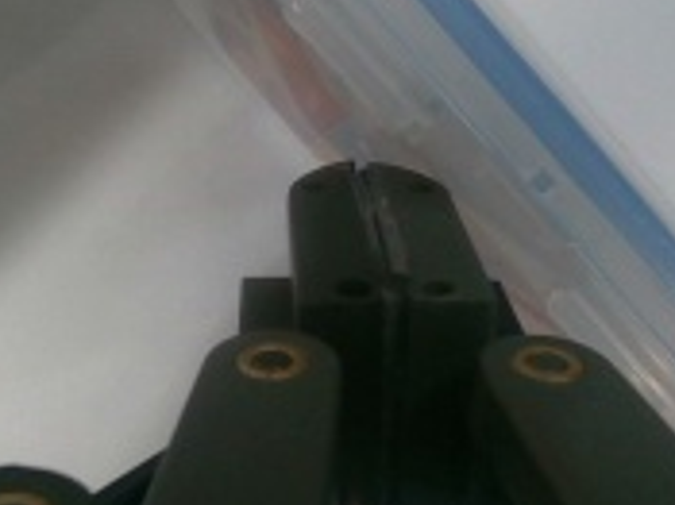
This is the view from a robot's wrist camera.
How far apart are point (426, 318) and point (171, 264) in real space, point to point?
=> 5.9 cm
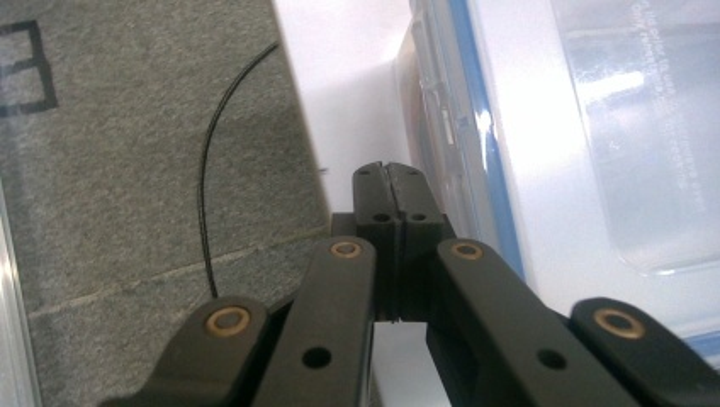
How far apart are point (9, 219) and point (223, 89) in real space, point to point?
=> 48.5 cm
